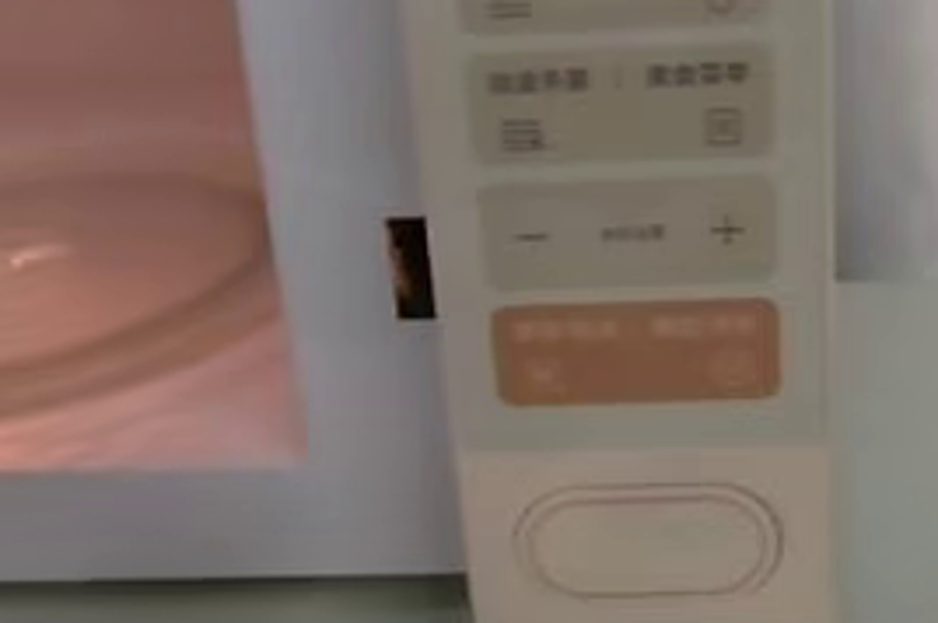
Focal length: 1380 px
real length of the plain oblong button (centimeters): 5.7
